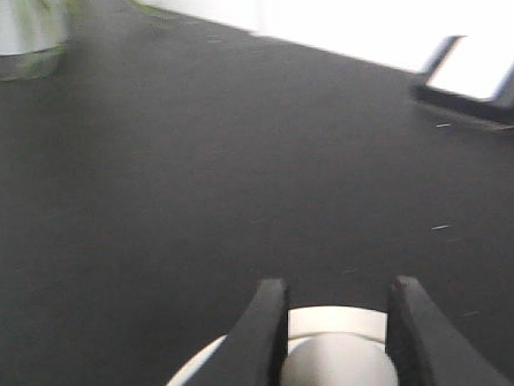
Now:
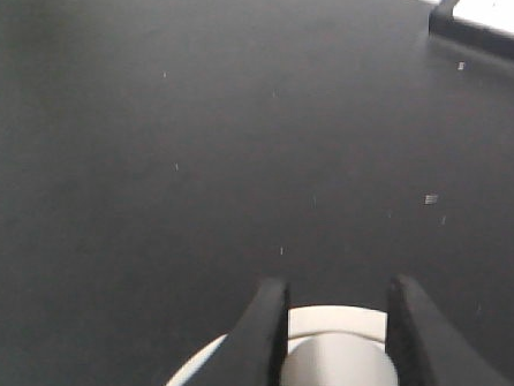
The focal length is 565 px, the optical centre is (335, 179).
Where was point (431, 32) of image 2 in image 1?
[413, 99]
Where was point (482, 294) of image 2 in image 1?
[484, 283]
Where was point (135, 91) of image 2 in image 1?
[199, 164]
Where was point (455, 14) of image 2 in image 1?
[432, 84]
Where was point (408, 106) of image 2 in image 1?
[409, 159]
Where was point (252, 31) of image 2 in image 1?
[273, 107]
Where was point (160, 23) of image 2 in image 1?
[197, 105]
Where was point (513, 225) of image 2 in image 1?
[498, 238]
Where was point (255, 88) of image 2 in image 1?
[290, 154]
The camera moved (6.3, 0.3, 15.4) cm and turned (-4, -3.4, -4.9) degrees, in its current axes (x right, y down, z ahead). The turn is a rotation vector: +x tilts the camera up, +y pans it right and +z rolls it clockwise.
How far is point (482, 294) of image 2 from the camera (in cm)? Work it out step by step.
In image 1: (484, 283)
Lens distortion: small
Corrected for the turn = (484, 283) rotated by (4, 3.4, 4.9) degrees = (511, 258)
Disparity in y = 258 − 294 = -36 px
Pixels from centre = 258 − 179 = 79 px
Depth = (focal length × move down − pixels from centre × move ahead) ÷ disparity = (565 × 0.3 − 79 × 15.4) ÷ (-36) = (169.5 − 1216.6) ÷ (-36) = -1047.1 ÷ (-36) = 29.1 cm
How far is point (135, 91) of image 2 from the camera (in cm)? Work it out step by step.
In image 1: (199, 164)
Lens distortion: small
Corrected for the turn = (199, 164) rotated by (4, 3.4, 4.9) degrees = (237, 115)
Disparity in x = 237 − 135 = 102 px
Pixels from centre = 237 − 335 = -98 px
Depth = (focal length × move right − pixels from centre × move ahead) ÷ disparity = (565 × 6.3 − (-98) × 15.4) ÷ 102 = (3559.5 − (-1509.2)) ÷ 102 = 5068.7 ÷ 102 = 49.7 cm
